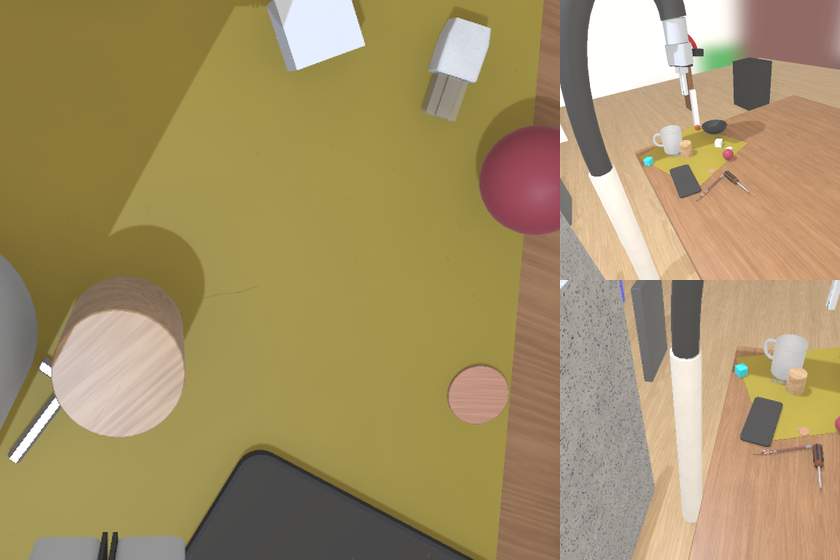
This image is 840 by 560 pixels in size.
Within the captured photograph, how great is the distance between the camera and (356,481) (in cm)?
37.3

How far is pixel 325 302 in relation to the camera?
1.167ft

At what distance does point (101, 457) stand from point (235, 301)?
0.08 metres

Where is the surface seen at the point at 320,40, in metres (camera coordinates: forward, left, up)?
(0.310, -0.014, 0.082)

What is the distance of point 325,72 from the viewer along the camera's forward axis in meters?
0.34

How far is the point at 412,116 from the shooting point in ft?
1.13

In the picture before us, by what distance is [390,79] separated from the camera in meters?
0.34

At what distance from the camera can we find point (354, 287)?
0.36 m

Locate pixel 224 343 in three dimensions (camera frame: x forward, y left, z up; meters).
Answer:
(0.354, 0.022, -0.025)

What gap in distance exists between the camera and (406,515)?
379 mm

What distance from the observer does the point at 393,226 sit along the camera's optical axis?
0.35 m

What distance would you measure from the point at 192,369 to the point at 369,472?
0.282 ft

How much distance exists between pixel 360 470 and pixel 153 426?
10.8 centimetres

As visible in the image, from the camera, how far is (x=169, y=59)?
0.33 m

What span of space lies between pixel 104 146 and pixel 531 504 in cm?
23.1

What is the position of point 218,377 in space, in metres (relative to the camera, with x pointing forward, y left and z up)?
(0.357, 0.025, -0.039)

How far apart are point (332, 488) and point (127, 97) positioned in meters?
0.17
